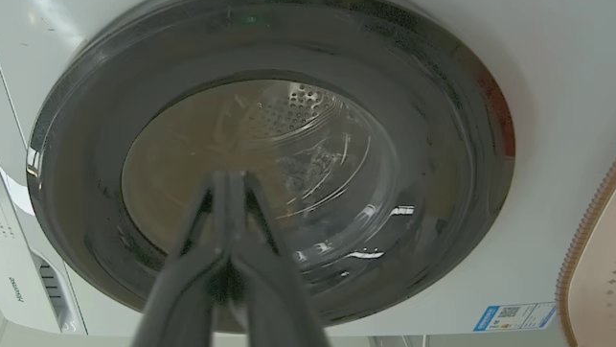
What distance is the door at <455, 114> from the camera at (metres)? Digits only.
0.447
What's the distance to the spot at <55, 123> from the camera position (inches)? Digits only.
14.4
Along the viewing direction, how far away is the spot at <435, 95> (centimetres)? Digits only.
43.3
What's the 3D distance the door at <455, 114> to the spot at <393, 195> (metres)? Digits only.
0.140
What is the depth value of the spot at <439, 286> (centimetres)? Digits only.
67.4
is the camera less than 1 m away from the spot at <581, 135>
yes
